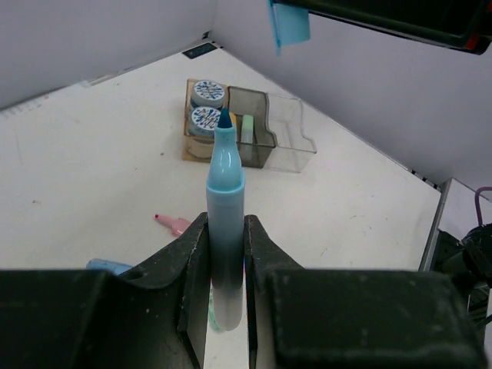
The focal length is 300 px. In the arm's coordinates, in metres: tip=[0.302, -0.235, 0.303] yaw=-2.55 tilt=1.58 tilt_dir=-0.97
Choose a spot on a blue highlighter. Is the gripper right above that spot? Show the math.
Blue highlighter: at (226, 174)
Where the gripper would land: (175, 348)
Gap right in the image ≈ -0.011 m, after correcting for the viewing angle (in raw pixels, the point is right of the landing spot)
Gap up in the image ≈ -0.013 m, after correcting for the viewing angle (in raw pixels, the point is above the landing spot)
Image right, in the arm's axes = (cos(yaw), sin(yaw)) = (cos(-2.55), sin(-2.55)) = (-0.830, -0.558)
Image up, in the arm's axes = (-sin(yaw), cos(yaw)) = (0.558, -0.830)
Move = gap right * image right + gap up * image up = -0.011 * (-0.830, -0.558) + (-0.013) * (0.558, -0.830) = (0.002, 0.017) m
Target = tip + move = (0.302, -0.235) + (0.002, 0.017) = (0.304, -0.218) m
Distance to move = sqrt(0.002^2 + 0.017^2) = 0.017 m
Lined up (within 0.02 m)? 0.017 < 0.02, so yes
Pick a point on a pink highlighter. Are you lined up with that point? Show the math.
Pink highlighter: at (178, 226)
Where the gripper would land: (175, 348)
Gap right in the image ≈ -0.020 m
Gap up in the image ≈ 0.160 m
Image right, in the arm's axes = (cos(yaw), sin(yaw)) = (cos(-2.55), sin(-2.55)) = (-0.830, -0.558)
Image up, in the arm's axes = (-sin(yaw), cos(yaw)) = (0.558, -0.830)
Move = gap right * image right + gap up * image up = -0.020 * (-0.830, -0.558) + 0.160 * (0.558, -0.830) = (0.106, -0.122) m
Target = tip + move = (0.302, -0.235) + (0.106, -0.122) = (0.408, -0.357) m
Distance to move = sqrt(0.106^2 + (-0.122)^2) = 0.162 m
Lined up (within 0.02 m)? 0.162 >= 0.02, so no
